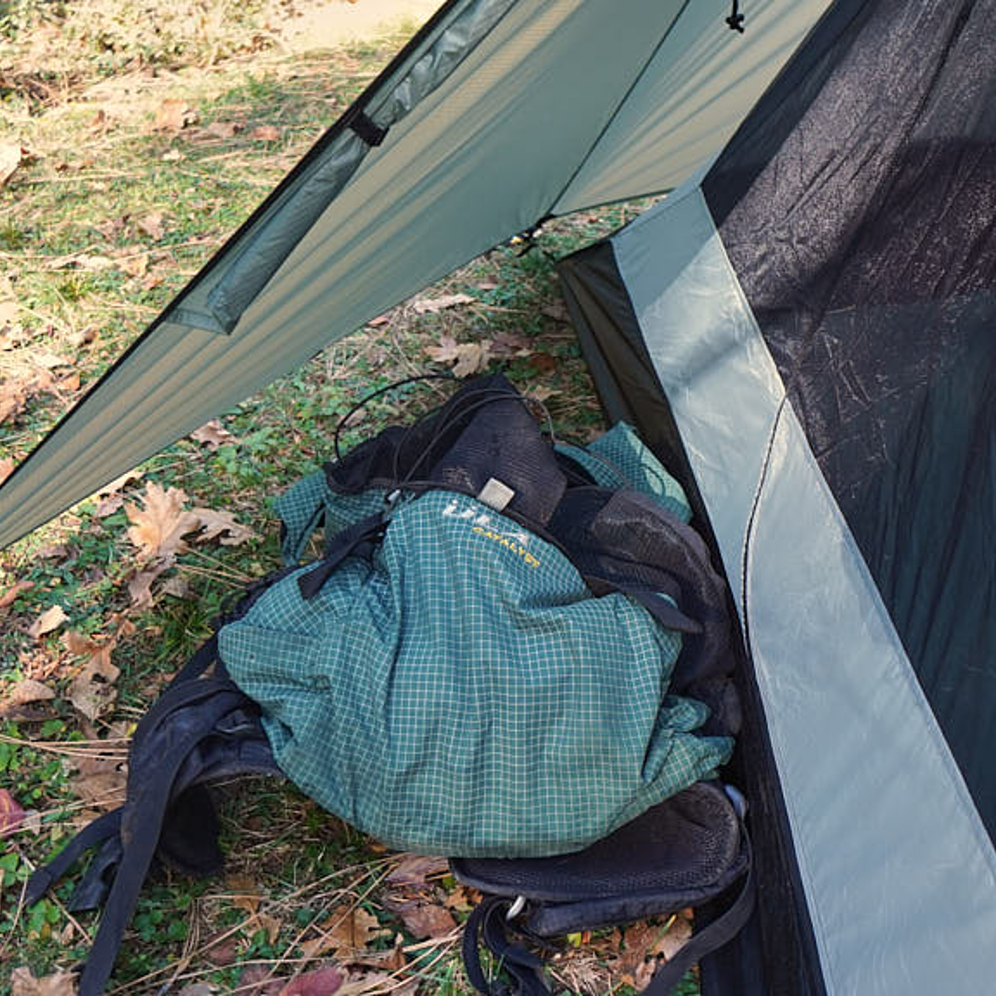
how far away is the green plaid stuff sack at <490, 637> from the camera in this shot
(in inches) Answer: The camera is 37.4in from the green plaid stuff sack at <490, 637>.
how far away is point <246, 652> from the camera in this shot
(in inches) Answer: The camera is 38.6in from point <246, 652>.
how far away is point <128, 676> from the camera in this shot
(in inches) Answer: The camera is 46.1in from point <128, 676>.
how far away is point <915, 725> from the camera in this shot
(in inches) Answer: The camera is 31.5in from point <915, 725>.
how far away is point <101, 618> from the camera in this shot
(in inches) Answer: The camera is 48.5in from point <101, 618>.
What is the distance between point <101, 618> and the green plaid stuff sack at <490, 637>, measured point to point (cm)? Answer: Around 43.1cm.
